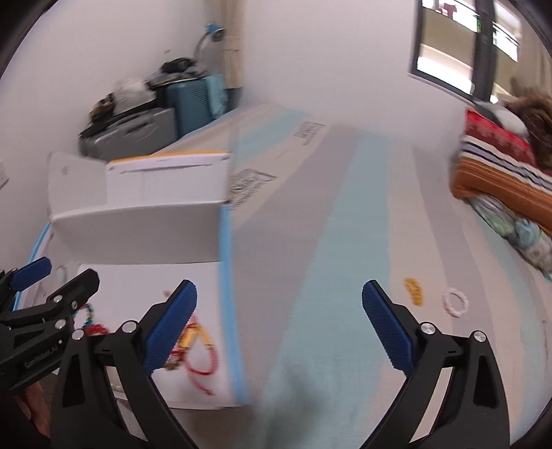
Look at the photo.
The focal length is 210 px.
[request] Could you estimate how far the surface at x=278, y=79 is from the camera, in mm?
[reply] 1014
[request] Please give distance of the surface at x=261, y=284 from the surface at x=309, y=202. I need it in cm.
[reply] 25.7
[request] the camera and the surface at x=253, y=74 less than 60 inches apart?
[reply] yes
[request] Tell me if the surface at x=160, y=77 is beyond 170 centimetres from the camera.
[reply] no
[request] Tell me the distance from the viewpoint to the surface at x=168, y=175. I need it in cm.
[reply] 43.8
